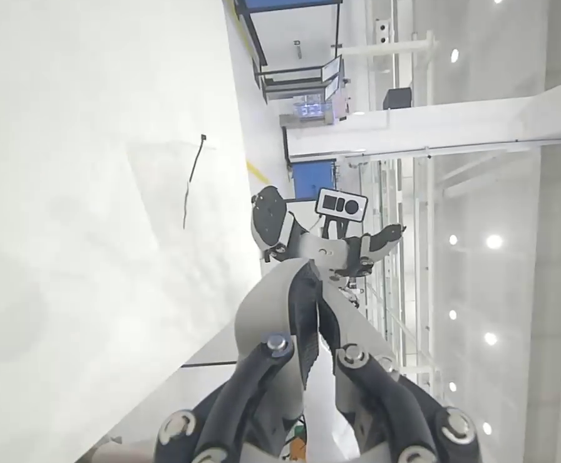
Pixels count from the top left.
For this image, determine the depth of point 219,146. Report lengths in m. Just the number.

0.49

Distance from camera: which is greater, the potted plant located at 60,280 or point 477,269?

Not in view

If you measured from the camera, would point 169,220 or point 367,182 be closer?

point 169,220

